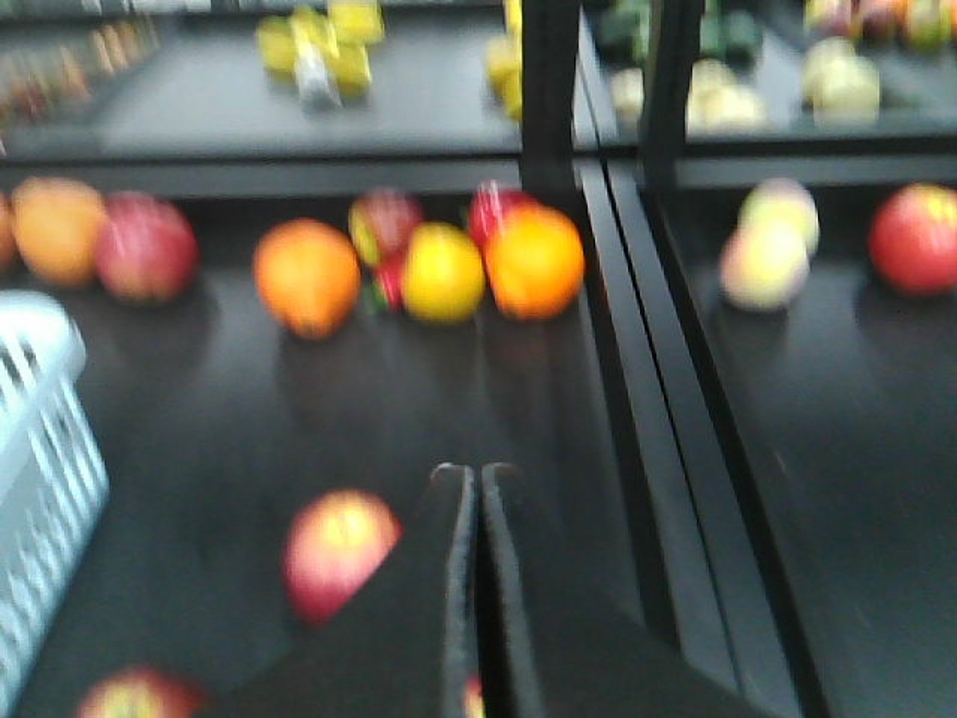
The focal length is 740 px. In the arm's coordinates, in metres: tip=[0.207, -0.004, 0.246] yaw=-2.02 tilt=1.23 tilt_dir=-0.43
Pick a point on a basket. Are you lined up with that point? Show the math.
Basket: at (54, 486)
Going straight down, the gripper lands: below the image
Offset right in the image ≈ -0.273 m
Offset up in the image ≈ 0.223 m
Image right, in the arm's axes = (cos(yaw), sin(yaw)) = (cos(-2.02), sin(-2.02)) = (-0.434, -0.901)
Image up, in the arm's axes = (-sin(yaw), cos(yaw)) = (0.901, -0.434)
Move = offset right × image right + offset up × image up = -0.273 × (-0.434, -0.901) + 0.223 × (0.901, -0.434) = (0.319, 0.149) m
New position = tip + move = (0.207, -0.004) + (0.319, 0.149) = (0.526, 0.145) m
Distance to move = √(0.319² + 0.149²) = 0.352 m
Lined up (within 0.02 m)? 0.352 ≥ 0.02, so no
